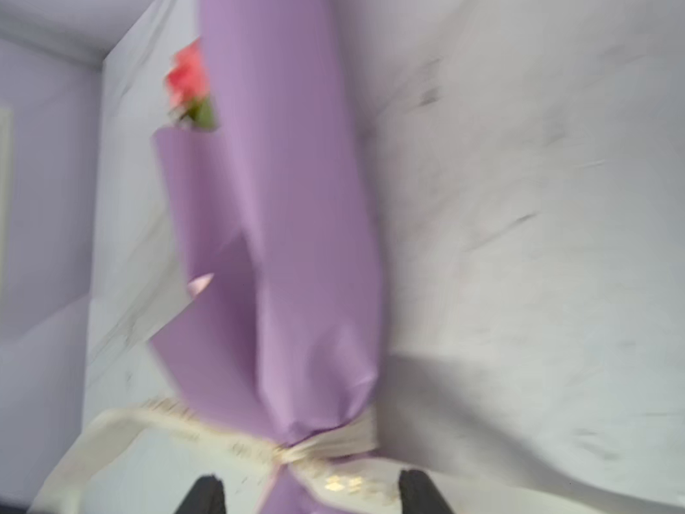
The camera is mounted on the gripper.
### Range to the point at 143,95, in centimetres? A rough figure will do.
57 centimetres

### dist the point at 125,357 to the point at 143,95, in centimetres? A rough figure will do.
33 centimetres

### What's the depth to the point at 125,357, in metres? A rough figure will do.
0.54 metres

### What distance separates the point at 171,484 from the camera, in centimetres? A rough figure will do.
43 centimetres

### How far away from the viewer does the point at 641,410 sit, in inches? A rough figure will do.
7 inches

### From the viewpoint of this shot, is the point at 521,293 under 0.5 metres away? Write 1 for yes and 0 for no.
1

